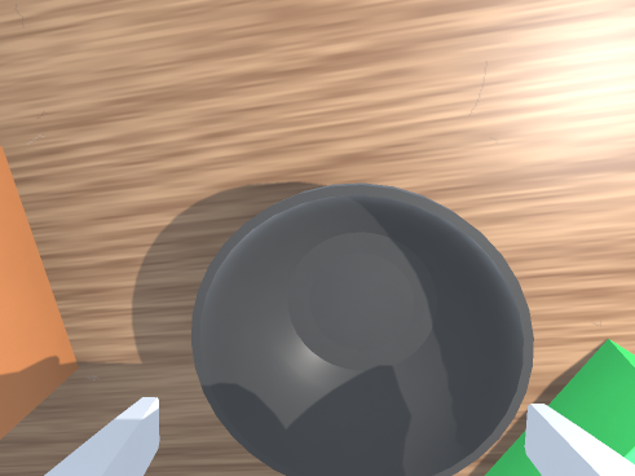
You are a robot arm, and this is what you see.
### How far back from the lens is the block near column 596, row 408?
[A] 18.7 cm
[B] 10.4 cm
[A] 18.7 cm

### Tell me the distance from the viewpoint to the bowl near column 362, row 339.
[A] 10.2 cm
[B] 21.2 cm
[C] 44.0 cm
[B] 21.2 cm

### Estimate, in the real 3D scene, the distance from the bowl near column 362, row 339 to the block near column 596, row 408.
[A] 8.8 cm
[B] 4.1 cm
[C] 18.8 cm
[A] 8.8 cm

